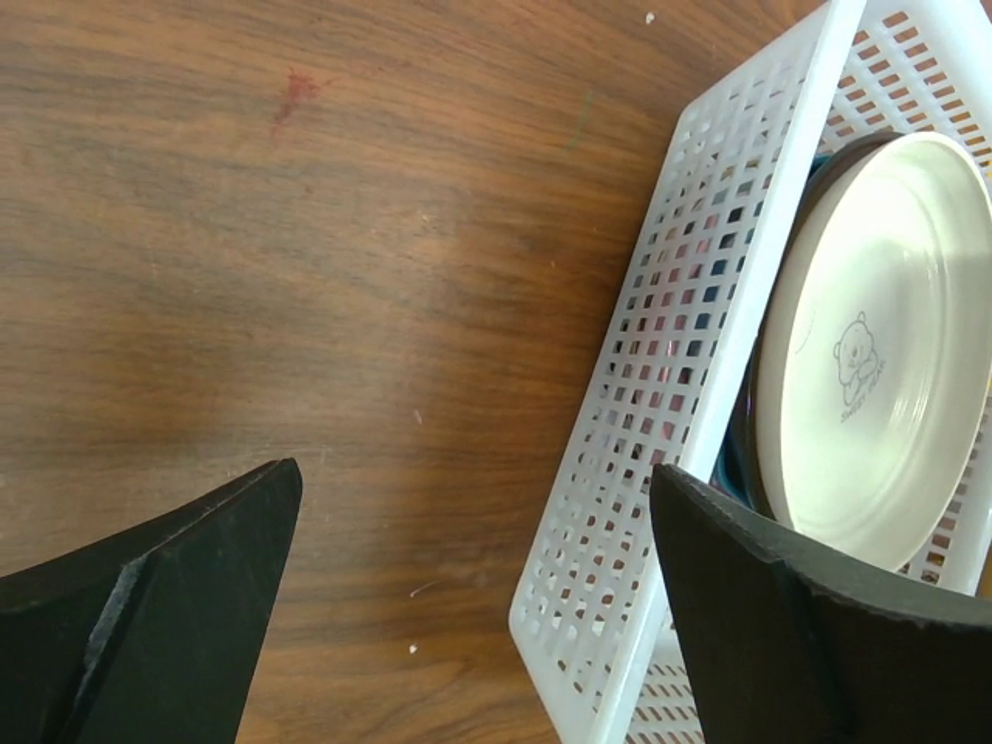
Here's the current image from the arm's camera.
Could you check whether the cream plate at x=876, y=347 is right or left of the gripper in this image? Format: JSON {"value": "right"}
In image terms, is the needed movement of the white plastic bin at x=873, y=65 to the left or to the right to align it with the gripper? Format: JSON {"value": "left"}
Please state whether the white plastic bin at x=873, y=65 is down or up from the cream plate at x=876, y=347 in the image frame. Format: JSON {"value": "up"}
